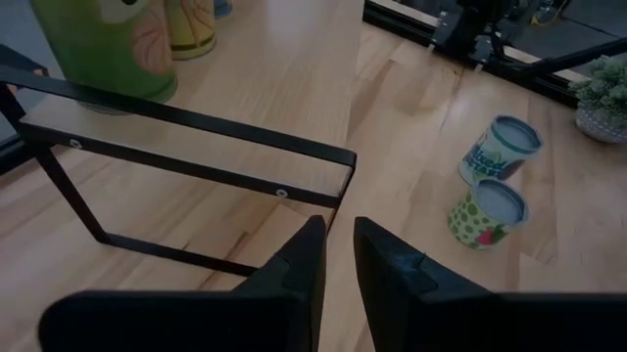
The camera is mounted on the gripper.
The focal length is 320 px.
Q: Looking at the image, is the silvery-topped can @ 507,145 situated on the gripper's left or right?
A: right
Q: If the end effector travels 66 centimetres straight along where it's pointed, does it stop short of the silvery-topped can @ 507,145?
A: No.
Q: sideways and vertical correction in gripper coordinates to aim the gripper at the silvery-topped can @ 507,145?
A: 22.1 centimetres to the right; 3.6 centimetres down.
